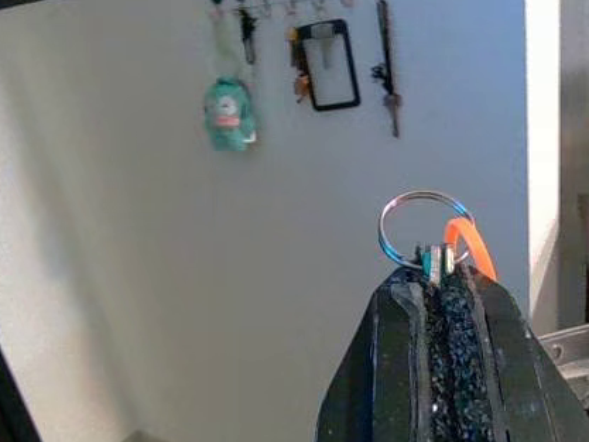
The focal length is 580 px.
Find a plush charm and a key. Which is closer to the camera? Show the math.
Plush charm: at (228, 116), depth ≈ 78.7 cm
Key: at (391, 99), depth ≈ 67.2 cm
Compare the depths: 67.2 < 78.7
Closer to the camera: key
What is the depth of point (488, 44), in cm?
59.0
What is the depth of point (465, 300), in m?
0.088
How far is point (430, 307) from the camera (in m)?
0.089
